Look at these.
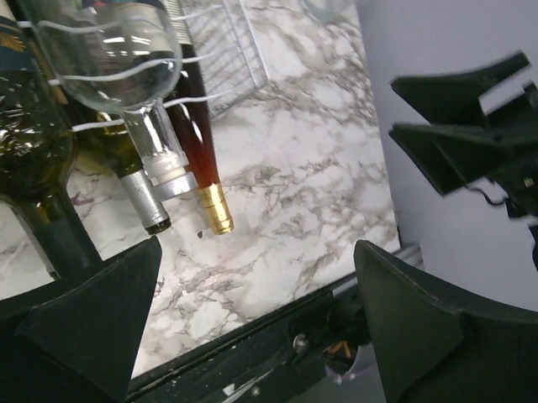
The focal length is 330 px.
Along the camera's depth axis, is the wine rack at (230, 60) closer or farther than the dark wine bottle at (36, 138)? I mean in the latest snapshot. Farther.
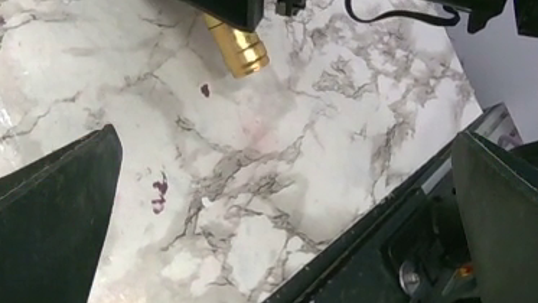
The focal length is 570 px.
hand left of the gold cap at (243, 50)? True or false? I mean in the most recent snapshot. False.
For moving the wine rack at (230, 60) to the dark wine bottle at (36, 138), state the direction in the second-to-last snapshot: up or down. Down.
